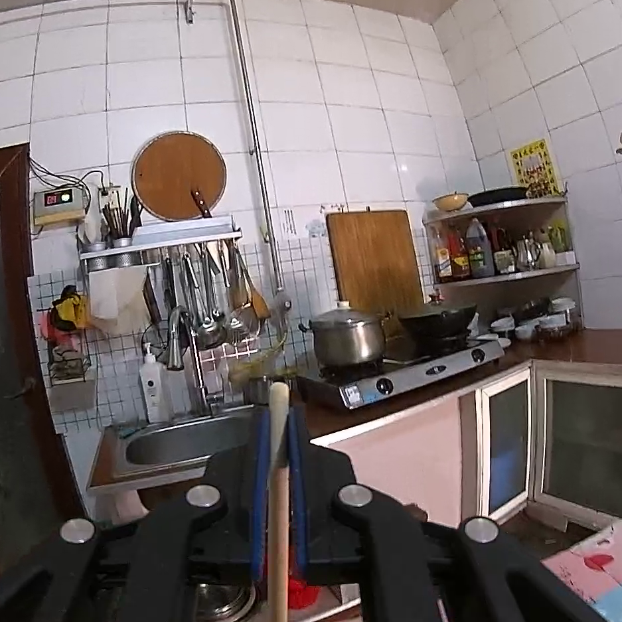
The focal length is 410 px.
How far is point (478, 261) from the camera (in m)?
1.750
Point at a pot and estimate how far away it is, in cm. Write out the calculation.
Pixel: (349, 336)
Opposite edges: (315, 354), (380, 319)
Span in pixels = sqrt((380 - 315)^2 + (354 - 319)^2) = 74 px
Physical span: about 24.0 cm
Distance from the camera = focal length * physical span / span in pixels = 410 * 24.0 / 74 = 133.0 cm
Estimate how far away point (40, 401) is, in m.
1.319
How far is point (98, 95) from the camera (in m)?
1.400
